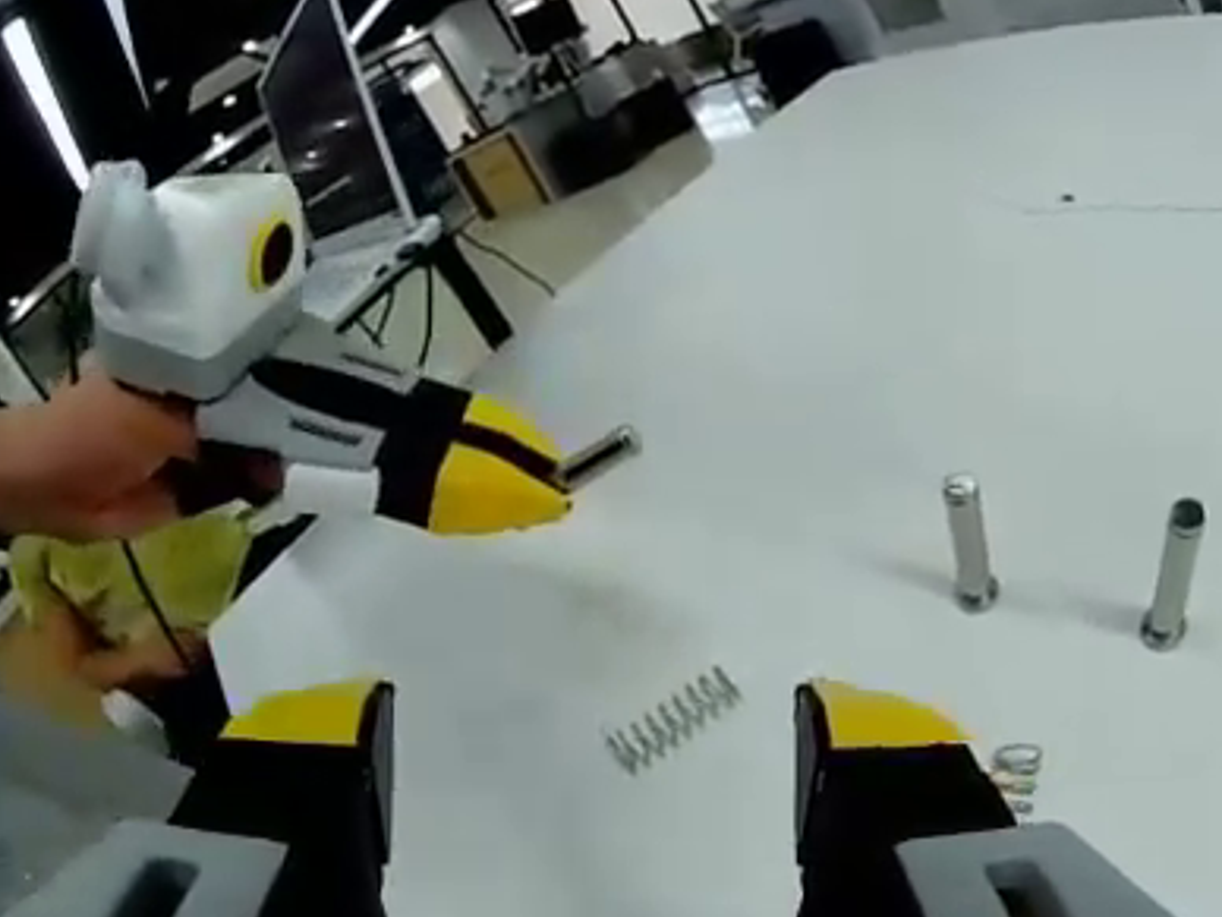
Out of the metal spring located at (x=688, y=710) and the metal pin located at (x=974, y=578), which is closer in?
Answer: metal pin
